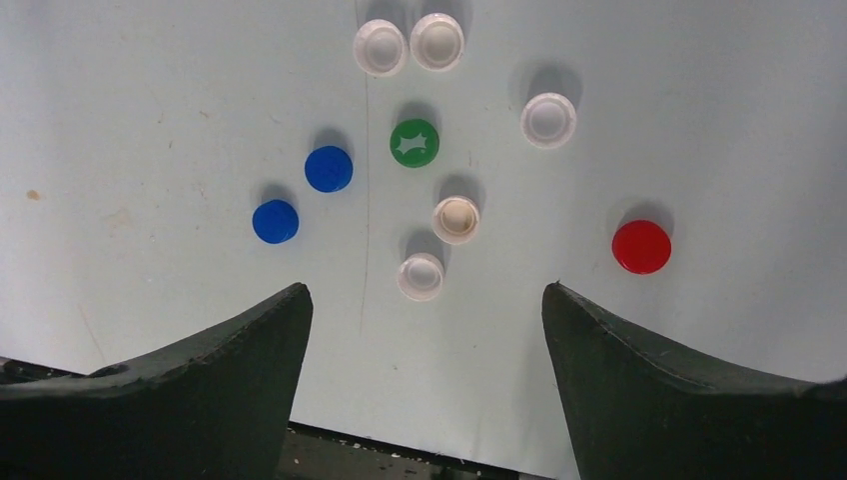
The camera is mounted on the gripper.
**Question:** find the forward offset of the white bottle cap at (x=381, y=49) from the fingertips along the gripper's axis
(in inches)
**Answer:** Roughly 6.8 in.

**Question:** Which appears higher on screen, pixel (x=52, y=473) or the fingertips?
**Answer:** The fingertips.

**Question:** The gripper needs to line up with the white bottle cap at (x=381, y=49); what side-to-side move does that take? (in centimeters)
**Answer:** Left 2.7 cm.

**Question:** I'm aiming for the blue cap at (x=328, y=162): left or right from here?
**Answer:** Left.

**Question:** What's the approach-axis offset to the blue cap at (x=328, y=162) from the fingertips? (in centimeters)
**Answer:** Roughly 13.7 cm.

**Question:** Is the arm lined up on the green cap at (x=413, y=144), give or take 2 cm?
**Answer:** No.

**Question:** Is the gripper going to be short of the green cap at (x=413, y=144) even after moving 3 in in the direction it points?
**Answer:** Yes.

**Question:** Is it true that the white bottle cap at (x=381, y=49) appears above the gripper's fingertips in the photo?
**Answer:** Yes.

